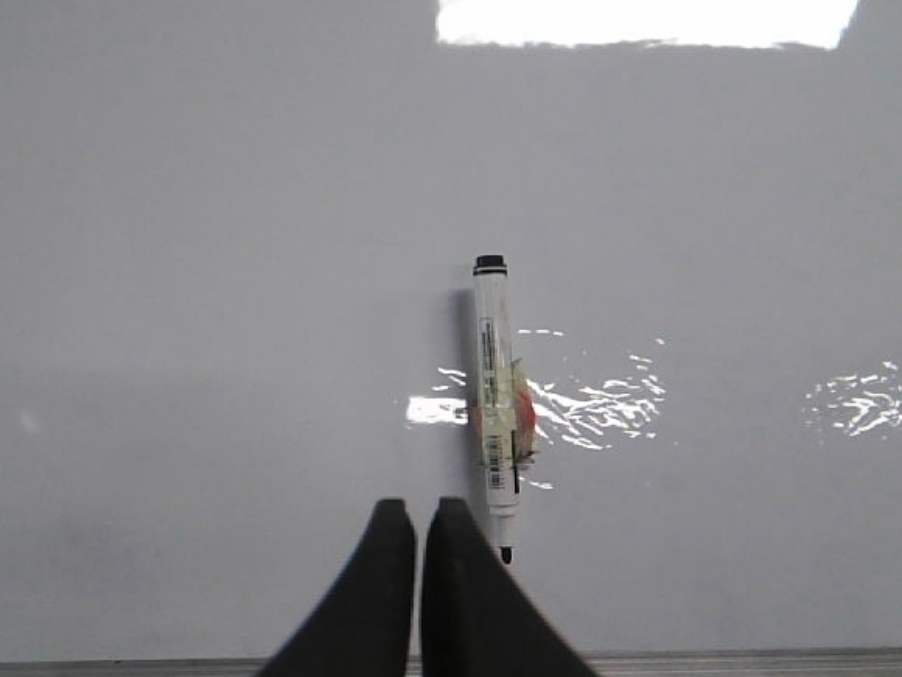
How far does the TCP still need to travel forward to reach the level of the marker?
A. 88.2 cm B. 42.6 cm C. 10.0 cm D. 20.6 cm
D
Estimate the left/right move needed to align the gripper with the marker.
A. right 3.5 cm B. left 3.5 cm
A
